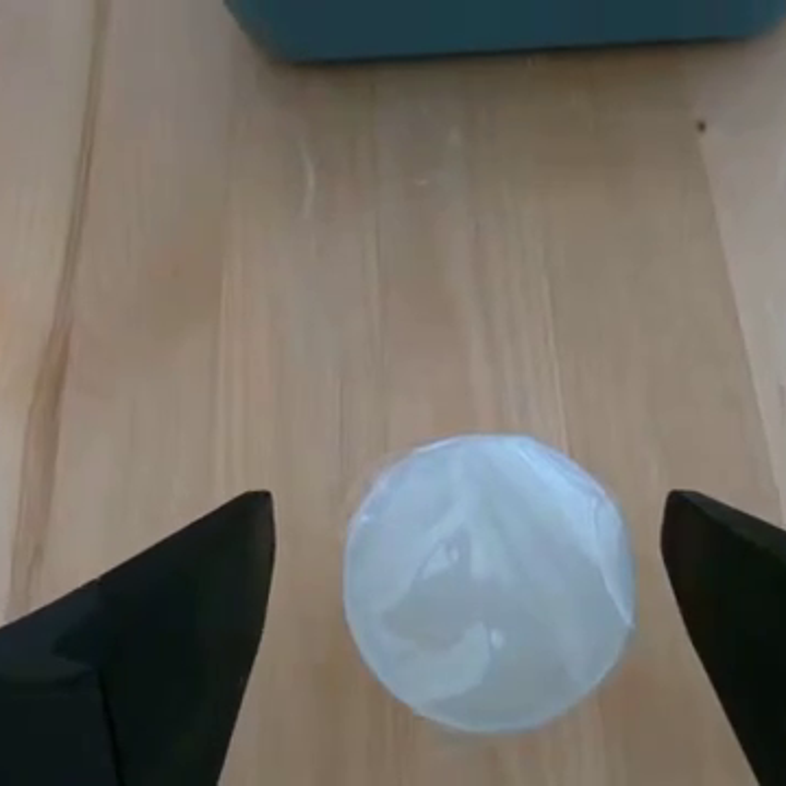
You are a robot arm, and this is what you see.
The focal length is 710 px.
The real-world width of the medicine bottle at column 487, row 579 is close to 1.7 inches.
